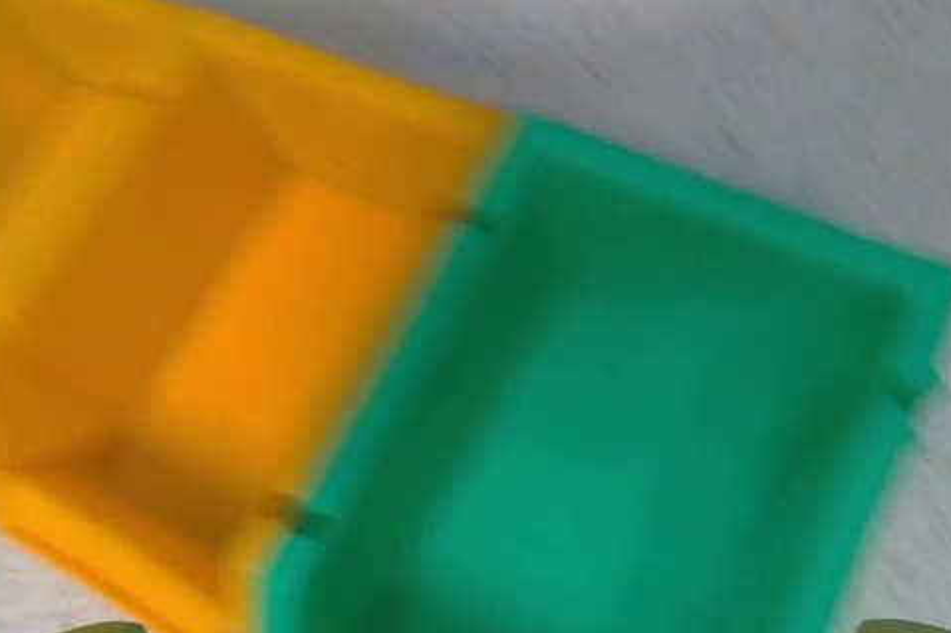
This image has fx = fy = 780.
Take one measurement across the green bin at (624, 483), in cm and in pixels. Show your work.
Physical size ≈ 11.5 cm
Opposite edges: (357, 420), (834, 601)
Size in the image = √((834 − 357)² + (601 − 420)²) = 510 px
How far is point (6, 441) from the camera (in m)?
0.244
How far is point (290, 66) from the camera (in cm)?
23.5
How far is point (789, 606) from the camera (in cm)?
16.9
